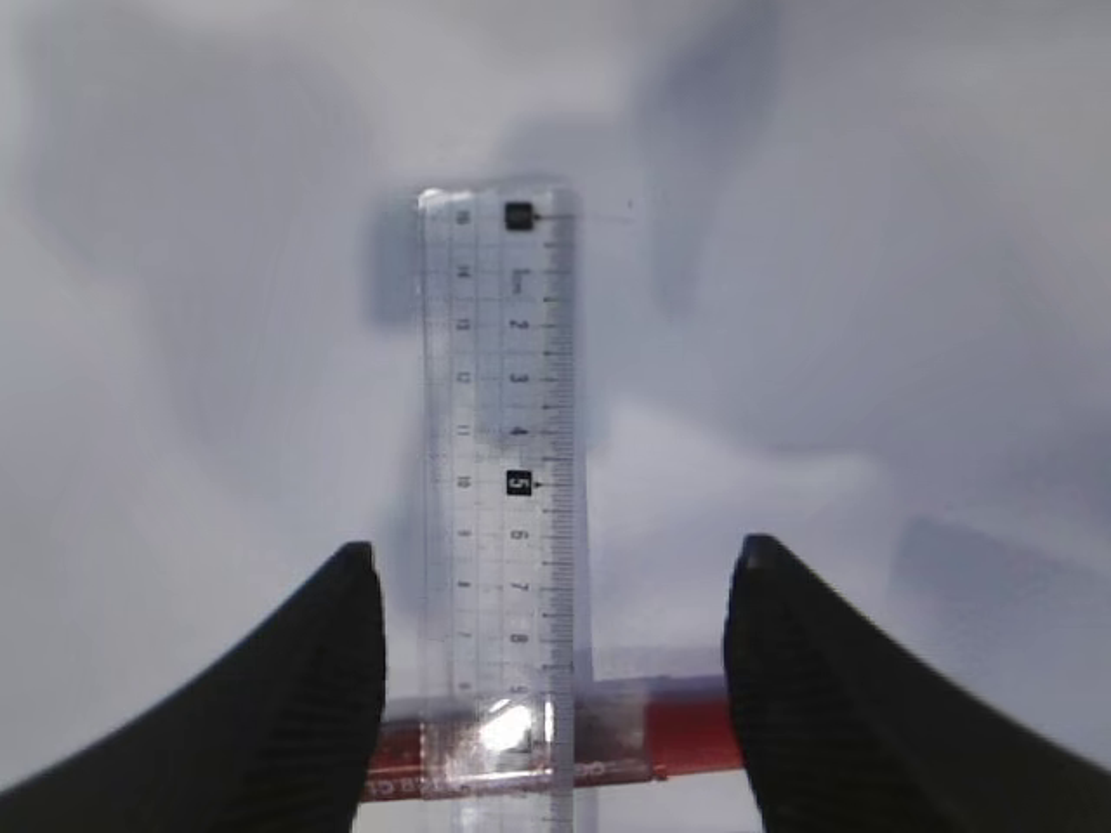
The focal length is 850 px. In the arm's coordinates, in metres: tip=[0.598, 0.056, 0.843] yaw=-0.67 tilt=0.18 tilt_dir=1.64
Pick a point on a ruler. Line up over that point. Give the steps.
Ruler: pixel (495, 243)
Spot straight below the gripper: (575, 448)
Offset right in the image ≈ -0.015 m
Offset up in the image ≈ 0.039 m
Image right, in the arm's axes = (cos(yaw), sin(yaw)) = (cos(-0.67), sin(-0.67)) = (0.784, -0.621)
Image up, in the arm's axes = (-sin(yaw), cos(yaw)) = (0.621, 0.784)
Move = offset right · image right + offset up · image up = -0.015 · (0.784, -0.621) + 0.039 · (0.621, 0.784) = (0.012, 0.040) m
New position = tip + move = (0.598, 0.056) + (0.012, 0.040) = (0.610, 0.096) m
Distance to move = √(0.012² + 0.040²) = 0.042 m
Already lined up (within 0.02 m)? 0.042 ≥ 0.02, so no
